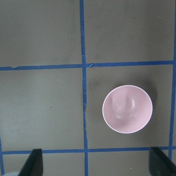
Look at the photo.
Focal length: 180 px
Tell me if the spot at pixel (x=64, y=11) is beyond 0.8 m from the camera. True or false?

False.

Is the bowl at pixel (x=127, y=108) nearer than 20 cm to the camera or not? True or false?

False.

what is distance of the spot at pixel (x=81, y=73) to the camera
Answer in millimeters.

458 mm.

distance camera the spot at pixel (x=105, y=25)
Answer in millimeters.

441 mm.

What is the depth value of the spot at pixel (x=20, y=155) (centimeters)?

48.9 cm.

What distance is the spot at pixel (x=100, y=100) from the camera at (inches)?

18.6 in.

